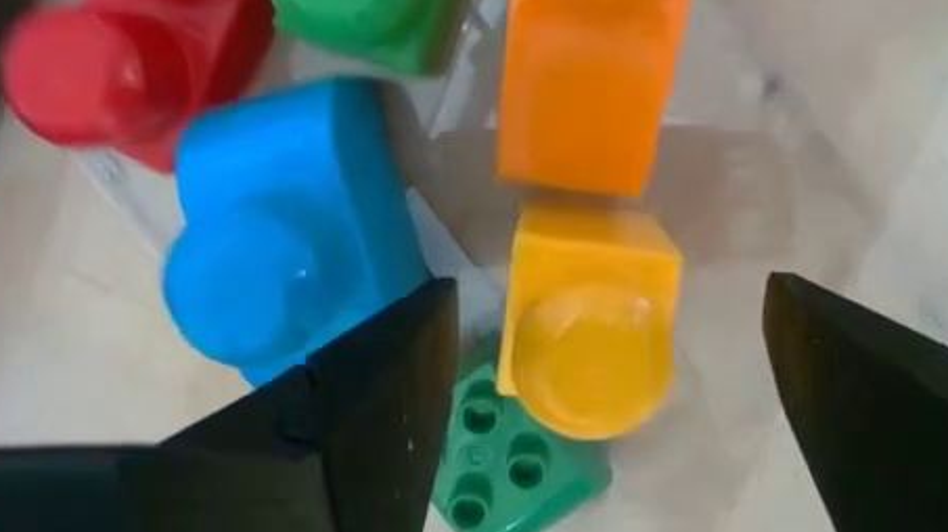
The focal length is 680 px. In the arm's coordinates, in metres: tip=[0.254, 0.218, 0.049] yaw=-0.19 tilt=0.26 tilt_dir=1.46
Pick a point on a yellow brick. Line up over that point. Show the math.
Yellow brick: pixel (593, 279)
Going straight down, the gripper lands at: (608, 297)
Offset right in the image ≈ -0.003 m
Offset up in the image ≈ 0.003 m
Image right, in the arm's axes = (cos(yaw), sin(yaw)) = (cos(-0.19), sin(-0.19)) = (0.982, -0.189)
Image up, in the arm's axes = (-sin(yaw), cos(yaw)) = (0.189, 0.982)
Move = offset right * image right + offset up * image up = -0.003 * (0.982, -0.189) + 0.003 * (0.189, 0.982) = (-0.002, 0.004) m
Goal = tip + move = (0.254, 0.218) + (-0.002, 0.004) = (0.252, 0.222) m
Distance to move = sqrt((-0.002)^2 + 0.004^2) = 0.004 m
Lined up before moving (within 0.02 m)? 0.004 < 0.02, so yes
